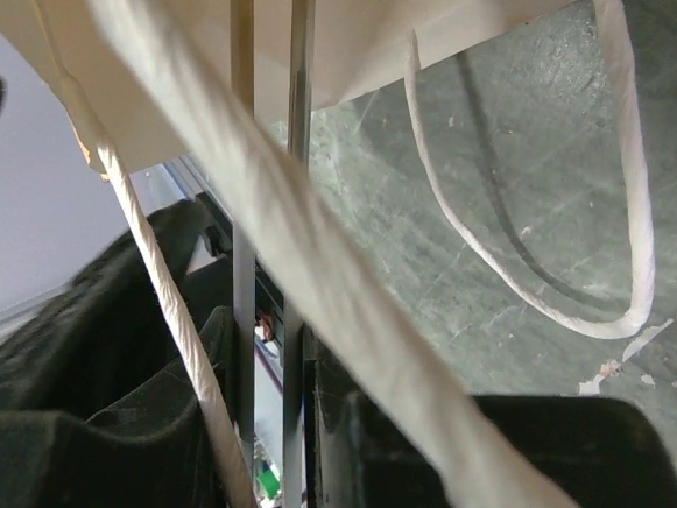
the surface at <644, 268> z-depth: 150 millimetres
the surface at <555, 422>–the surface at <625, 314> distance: 147 millimetres
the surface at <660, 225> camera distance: 141 millimetres
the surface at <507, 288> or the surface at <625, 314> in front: The surface at <625, 314>
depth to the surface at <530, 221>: 177 millimetres
